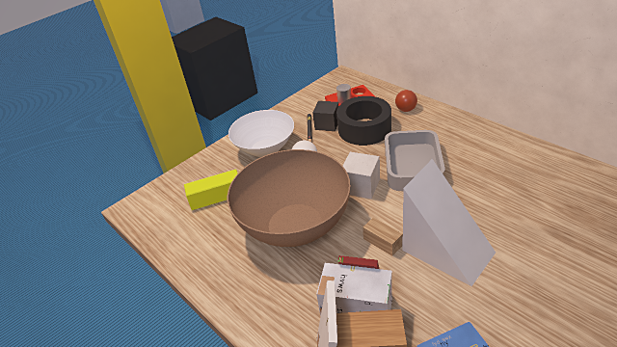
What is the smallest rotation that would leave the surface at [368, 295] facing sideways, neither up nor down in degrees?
around 89 deg
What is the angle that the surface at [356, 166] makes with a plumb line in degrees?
around 90 deg
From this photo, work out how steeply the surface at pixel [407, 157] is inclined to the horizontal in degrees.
around 0 deg
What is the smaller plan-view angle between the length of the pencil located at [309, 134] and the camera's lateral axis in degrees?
around 89 deg
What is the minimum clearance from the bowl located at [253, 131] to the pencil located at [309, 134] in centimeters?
around 4.6 centimetres
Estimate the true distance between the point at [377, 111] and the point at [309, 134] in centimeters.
around 15.4 centimetres
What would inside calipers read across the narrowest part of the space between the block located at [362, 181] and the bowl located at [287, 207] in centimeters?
around 1.4 centimetres
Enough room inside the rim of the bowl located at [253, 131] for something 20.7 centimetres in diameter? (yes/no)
no
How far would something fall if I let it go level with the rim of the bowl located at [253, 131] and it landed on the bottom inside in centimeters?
around 5.0 centimetres
